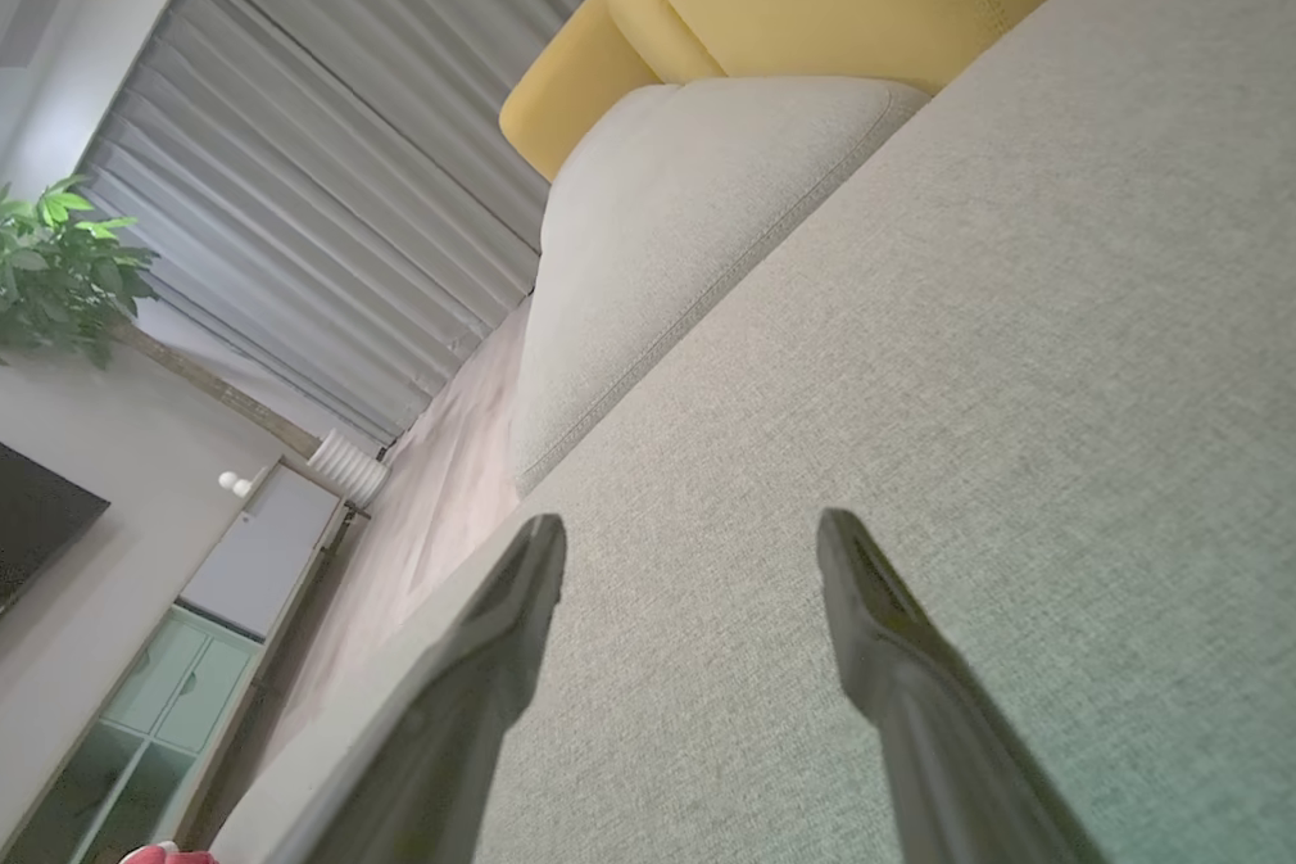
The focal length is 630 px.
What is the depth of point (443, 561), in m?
1.85
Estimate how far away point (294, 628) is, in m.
2.90
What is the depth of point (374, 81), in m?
3.10
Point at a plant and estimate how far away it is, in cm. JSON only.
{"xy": [41, 270], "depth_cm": 256.7}
